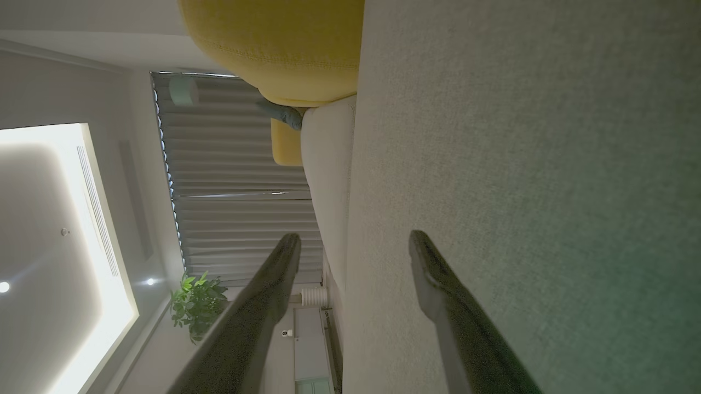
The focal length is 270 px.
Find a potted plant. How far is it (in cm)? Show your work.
Pixel: (196, 300)
Endpoints: (178, 326), (213, 279)
Size in the image = √((213 − 178)² + (326 − 279)²) = 59 px
Real size ≈ 70.1 cm
Distance = focal length × real size ÷ size in the image = 270 × 70.1 ÷ 59 = 320.8 cm
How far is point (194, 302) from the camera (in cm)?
333.2
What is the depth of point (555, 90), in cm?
9.6
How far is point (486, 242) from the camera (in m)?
0.13
